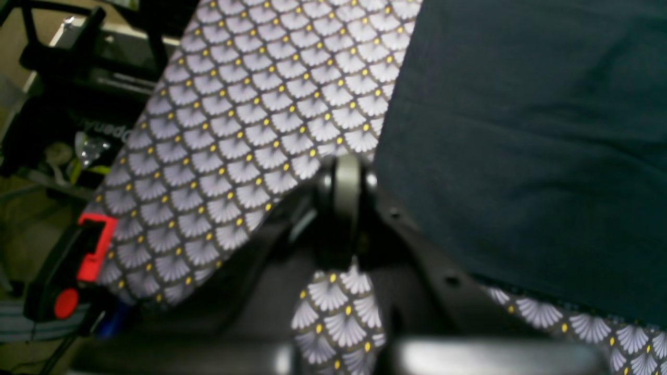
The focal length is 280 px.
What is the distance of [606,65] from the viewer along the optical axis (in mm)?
266

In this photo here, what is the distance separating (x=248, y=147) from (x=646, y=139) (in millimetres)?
360

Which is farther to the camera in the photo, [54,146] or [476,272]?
[54,146]

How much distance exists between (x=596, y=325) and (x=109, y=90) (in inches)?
42.96

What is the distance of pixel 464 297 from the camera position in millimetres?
59

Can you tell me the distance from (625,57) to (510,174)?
6.78 inches

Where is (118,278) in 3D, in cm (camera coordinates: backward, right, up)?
(-24.6, -19.4, -7.7)

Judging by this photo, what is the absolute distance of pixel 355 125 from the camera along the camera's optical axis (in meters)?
0.271

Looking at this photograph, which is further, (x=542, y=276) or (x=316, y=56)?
(x=316, y=56)

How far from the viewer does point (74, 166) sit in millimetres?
752

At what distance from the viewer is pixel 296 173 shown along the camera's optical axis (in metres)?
0.261

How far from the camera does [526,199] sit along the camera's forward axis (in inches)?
9.40

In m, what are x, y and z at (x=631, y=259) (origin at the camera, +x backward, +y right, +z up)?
(-0.220, 0.232, -0.055)

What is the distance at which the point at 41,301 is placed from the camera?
0.207 m

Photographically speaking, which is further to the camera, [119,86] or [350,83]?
[119,86]

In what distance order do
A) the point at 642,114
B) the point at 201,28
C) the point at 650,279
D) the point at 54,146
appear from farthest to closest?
the point at 54,146
the point at 201,28
the point at 642,114
the point at 650,279

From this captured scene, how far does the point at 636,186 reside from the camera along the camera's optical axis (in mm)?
236

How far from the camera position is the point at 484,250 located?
0.749 feet

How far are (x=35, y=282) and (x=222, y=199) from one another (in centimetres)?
14.7

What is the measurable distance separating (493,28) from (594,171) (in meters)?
0.169

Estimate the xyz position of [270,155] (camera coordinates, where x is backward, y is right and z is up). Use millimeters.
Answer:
(-270, -65, 33)

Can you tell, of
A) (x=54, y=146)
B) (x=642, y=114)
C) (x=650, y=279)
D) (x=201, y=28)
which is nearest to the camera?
(x=650, y=279)

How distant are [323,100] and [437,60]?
0.121 m
